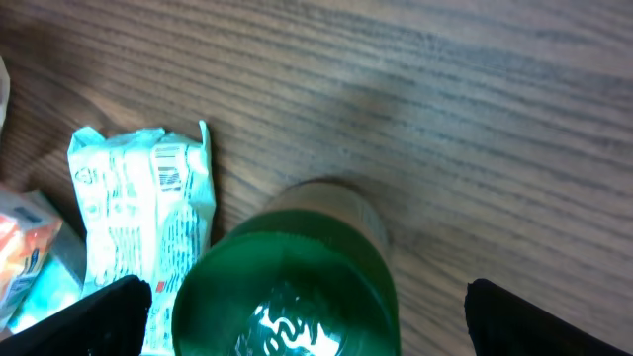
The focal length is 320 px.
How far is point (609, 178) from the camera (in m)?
0.14
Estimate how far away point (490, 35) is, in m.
0.14
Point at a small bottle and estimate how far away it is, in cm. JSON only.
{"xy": [287, 293], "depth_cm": 8.3}
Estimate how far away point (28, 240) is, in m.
0.15
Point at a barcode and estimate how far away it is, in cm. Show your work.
Position in the image: (165, 153)
Endpoints: (168, 146), (168, 190)
Apparent span = 190 - 146 = 44 px
Real span ~ 2.1 cm
Depth = focal length * real span / apparent span = 320 * 2.1 / 44 = 15.3 cm
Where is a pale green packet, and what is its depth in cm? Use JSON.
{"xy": [139, 171], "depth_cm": 15.9}
